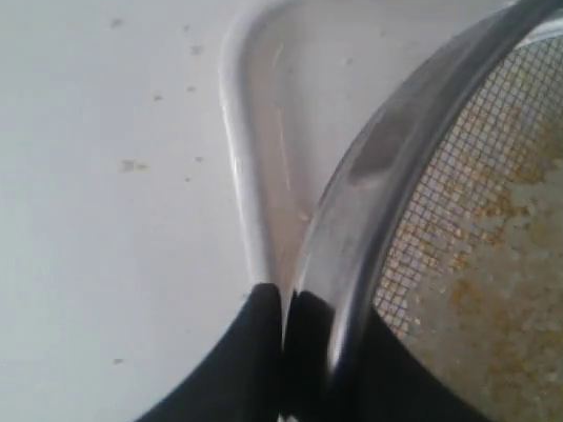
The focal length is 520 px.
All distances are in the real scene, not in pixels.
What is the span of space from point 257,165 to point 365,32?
0.061 m

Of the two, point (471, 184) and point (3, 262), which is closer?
point (471, 184)

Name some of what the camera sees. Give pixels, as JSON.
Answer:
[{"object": "sieve wall", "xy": [380, 154]}]

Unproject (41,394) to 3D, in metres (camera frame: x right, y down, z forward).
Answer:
(-0.081, 0.062, 0.185)

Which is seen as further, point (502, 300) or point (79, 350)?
point (79, 350)

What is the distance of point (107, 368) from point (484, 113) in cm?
14.9

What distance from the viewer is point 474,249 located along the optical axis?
0.142m

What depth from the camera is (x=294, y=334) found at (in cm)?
10.4

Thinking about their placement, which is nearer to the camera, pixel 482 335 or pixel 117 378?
pixel 482 335

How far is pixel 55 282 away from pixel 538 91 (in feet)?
0.536

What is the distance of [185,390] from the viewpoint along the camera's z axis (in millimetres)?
77

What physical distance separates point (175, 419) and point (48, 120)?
5.29 inches

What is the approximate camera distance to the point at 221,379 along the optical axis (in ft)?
0.262

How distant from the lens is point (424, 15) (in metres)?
0.182

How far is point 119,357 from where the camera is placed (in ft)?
0.614

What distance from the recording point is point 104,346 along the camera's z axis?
0.611 ft

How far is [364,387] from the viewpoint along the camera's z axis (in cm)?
7.8

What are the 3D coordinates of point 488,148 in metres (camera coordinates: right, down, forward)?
(0.057, -0.017, 0.140)
